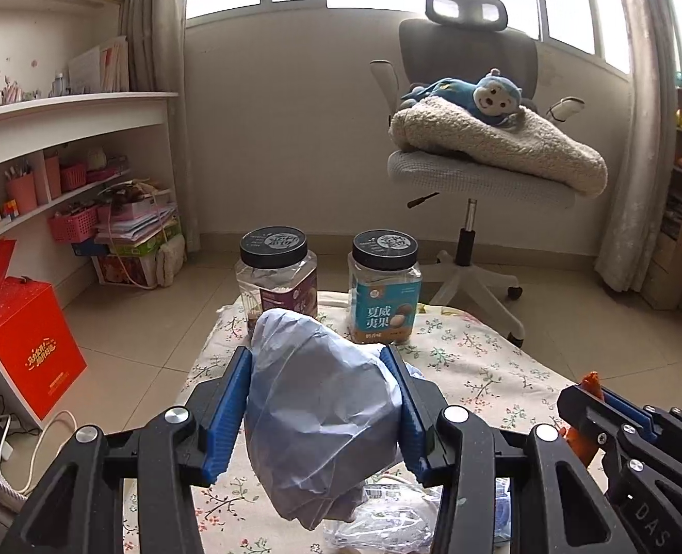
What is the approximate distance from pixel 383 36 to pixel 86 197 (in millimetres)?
1325

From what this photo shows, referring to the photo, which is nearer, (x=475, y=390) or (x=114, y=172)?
(x=475, y=390)

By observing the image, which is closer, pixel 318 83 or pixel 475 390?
pixel 475 390

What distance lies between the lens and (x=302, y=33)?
957 mm

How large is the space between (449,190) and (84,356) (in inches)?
43.76

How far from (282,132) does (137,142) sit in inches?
24.55

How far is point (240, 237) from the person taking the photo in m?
1.36

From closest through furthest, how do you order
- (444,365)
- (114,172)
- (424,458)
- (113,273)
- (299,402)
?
1. (424,458)
2. (299,402)
3. (444,365)
4. (114,172)
5. (113,273)

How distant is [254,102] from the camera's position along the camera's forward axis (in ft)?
3.57

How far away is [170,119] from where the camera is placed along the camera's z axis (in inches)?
40.17

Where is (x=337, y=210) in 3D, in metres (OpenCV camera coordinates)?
(-0.015, -0.277, 1.306)

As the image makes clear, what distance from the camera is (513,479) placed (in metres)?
0.06

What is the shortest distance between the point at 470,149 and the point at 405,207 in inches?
26.86

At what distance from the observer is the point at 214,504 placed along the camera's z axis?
0.803 feet

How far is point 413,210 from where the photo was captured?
1.29 m

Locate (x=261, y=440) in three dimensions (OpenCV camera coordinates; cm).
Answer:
(-2.5, 5.3, 9.1)

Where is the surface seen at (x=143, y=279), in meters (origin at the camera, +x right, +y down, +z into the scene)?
(-0.770, 0.012, 1.077)

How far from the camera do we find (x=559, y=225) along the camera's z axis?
1.26 meters

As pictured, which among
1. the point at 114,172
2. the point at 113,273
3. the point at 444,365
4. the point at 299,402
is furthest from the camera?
the point at 113,273

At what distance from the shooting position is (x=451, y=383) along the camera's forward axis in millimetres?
411

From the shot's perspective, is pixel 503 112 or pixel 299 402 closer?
pixel 299 402

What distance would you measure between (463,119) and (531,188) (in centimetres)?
21.0

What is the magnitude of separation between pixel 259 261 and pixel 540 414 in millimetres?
440
